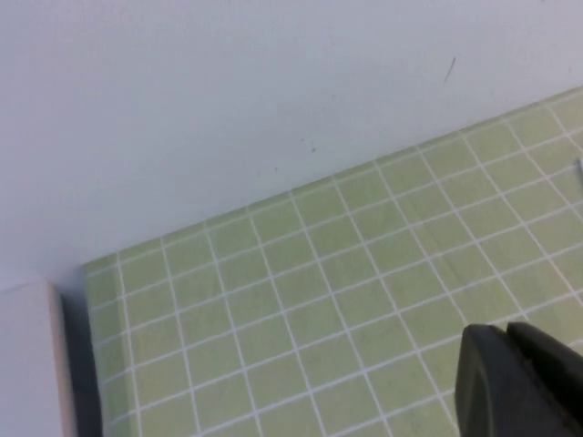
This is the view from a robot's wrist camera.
Is the point at <195, 314> less than 1 meter from the camera? Reply YES or NO.
YES
Kindly provide the distance between the point at <199, 26> and the point at <195, 314>. Round it. Tell me briefly.
It's about 0.27 meters.
Camera distance of the point at <476, 279>? Round it. Tell me briefly.
Roughly 0.52 meters.
Tell me the depth offset from the point at <199, 26> to the point at <240, 153>. Round it. Tell me briefly.
Just about 0.13 meters.
What is the distance between the camera and the point at <363, 85>? Round it. Tell me briefly.
I'd estimate 0.54 meters.
What is the distance between the camera and the point at <368, 80>? Round it. Tell me briefly.
Approximately 0.53 meters.
Estimate the distance between the camera and the point at <45, 396>. Round it. Tell me briefly.
Estimated at 0.53 meters.
